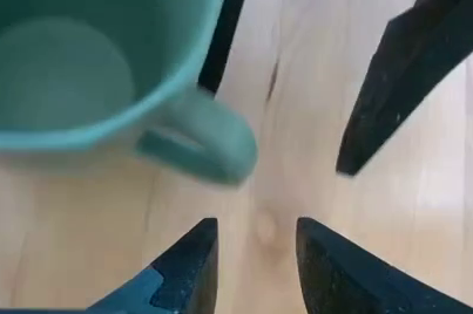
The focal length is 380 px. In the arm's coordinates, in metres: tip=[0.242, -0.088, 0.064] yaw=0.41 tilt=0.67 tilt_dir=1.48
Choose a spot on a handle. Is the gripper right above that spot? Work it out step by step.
Handle: at (223, 137)
Going straight down, the gripper lands at: (186, 240)
Error right in the image ≈ -0.012 m (measured parallel to the ground, though from here the point appears right of the landing spot)
Error up in the image ≈ 0.026 m
Image right, in the arm's axes = (cos(yaw), sin(yaw)) = (cos(0.41), sin(0.41)) = (0.917, 0.399)
Image up, in the arm's axes = (-sin(yaw), cos(yaw)) = (-0.399, 0.917)
Move = error right × image right + error up × image up = -0.012 × (0.917, 0.399) + 0.026 × (-0.399, 0.917) = (-0.021, 0.019) m
New position = tip + move = (0.242, -0.088) + (-0.021, 0.019) = (0.221, -0.069) m
Distance to move = √((-0.021)² + 0.019²) = 0.028 m
Lined up (within 0.02 m)? 0.028 ≥ 0.02, so no
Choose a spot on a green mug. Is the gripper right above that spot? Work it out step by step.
Green mug: at (25, 54)
Going straight down, the gripper lands at: (186, 240)
Error right in the image ≈ -0.076 m
Error up in the image ≈ 0.079 m
Image right, in the arm's axes = (cos(yaw), sin(yaw)) = (cos(0.41), sin(0.41)) = (0.917, 0.399)
Image up, in the arm's axes = (-sin(yaw), cos(yaw)) = (-0.399, 0.917)
Move = error right × image right + error up × image up = -0.076 × (0.917, 0.399) + 0.079 × (-0.399, 0.917) = (-0.101, 0.042) m
New position = tip + move = (0.242, -0.088) + (-0.101, 0.042) = (0.141, -0.046) m
Distance to move = √((-0.101)² + 0.042²) = 0.109 m
Lined up (within 0.02 m)? 0.109 ≥ 0.02, so no
